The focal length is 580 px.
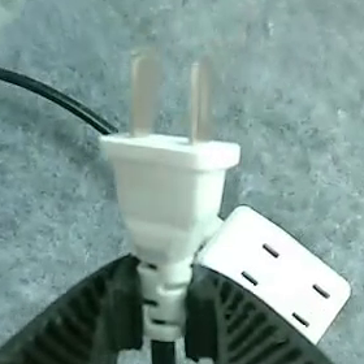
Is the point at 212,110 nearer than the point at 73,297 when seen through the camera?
No

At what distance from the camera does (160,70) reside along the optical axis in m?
0.231

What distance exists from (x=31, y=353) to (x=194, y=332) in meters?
0.034

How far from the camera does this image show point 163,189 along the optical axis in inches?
4.18

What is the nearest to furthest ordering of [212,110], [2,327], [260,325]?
[260,325] < [2,327] < [212,110]

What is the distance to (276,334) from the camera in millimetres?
103

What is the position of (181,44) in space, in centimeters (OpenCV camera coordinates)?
(0.0, -5.5, 23.4)

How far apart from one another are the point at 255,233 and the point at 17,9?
0.128m

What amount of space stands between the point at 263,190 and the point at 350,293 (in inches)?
1.95

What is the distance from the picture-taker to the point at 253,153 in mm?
225

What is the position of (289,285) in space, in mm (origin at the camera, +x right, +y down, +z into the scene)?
(36, 35, 196)

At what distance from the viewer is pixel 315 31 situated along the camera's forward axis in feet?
0.786

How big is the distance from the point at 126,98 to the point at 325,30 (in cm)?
8.8

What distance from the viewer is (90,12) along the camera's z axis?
0.235 meters

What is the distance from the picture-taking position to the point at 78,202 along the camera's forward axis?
21.7cm

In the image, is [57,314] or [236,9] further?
[236,9]

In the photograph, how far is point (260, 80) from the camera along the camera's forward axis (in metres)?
0.233
